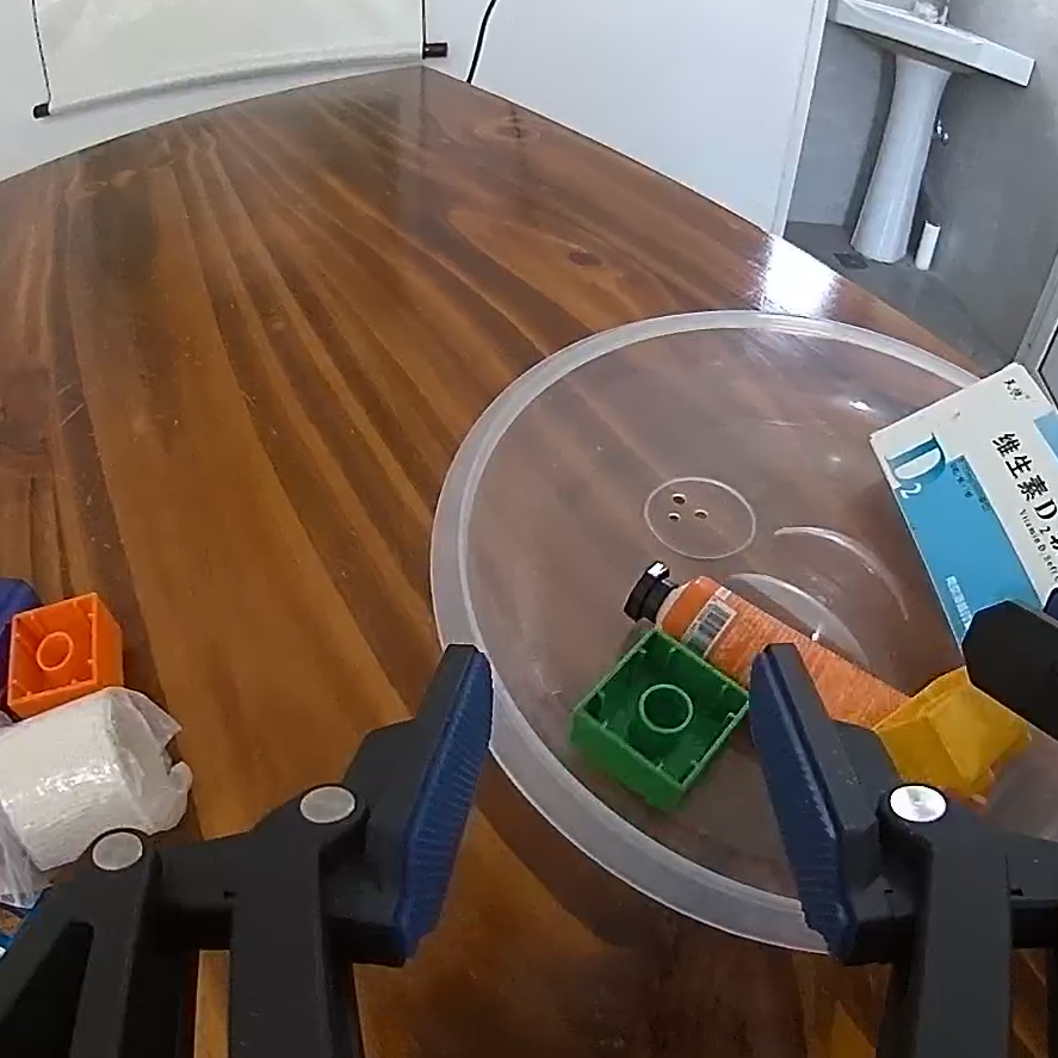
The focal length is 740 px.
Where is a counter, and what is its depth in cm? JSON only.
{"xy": [171, 346], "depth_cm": 28.6}
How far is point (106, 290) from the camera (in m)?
0.32
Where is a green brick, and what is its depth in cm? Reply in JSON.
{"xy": [656, 729], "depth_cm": 16.0}
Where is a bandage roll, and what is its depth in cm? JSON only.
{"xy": [69, 777], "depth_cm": 12.1}
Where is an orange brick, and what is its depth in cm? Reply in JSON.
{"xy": [63, 657], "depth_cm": 15.9}
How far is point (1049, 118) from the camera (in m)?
1.45
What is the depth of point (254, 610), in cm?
19.8
